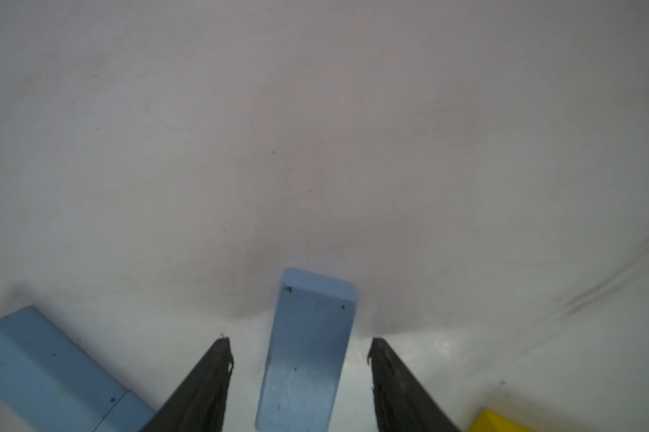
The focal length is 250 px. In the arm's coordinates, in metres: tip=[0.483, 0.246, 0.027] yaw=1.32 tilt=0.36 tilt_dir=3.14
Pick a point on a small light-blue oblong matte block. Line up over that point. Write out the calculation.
Small light-blue oblong matte block: at (309, 347)
Where the gripper would land: (300, 356)
Offset right in the image ≈ 0.004 m
Offset up in the image ≈ 0.005 m
Image right, in the arm's axes = (cos(yaw), sin(yaw)) = (cos(1.32), sin(1.32)) = (0.248, 0.969)
Image up, in the arm's axes = (-sin(yaw), cos(yaw)) = (-0.969, 0.248)
Move = offset right × image right + offset up × image up = 0.004 × (0.248, 0.969) + 0.005 × (-0.969, 0.248) = (-0.004, 0.005) m
New position = tip + move = (0.483, 0.246) + (-0.004, 0.005) = (0.479, 0.251) m
Length of the move = √((-0.004)² + 0.005²) = 0.006 m
Already lined up (within 0.02 m)? 0.006 < 0.02, so yes
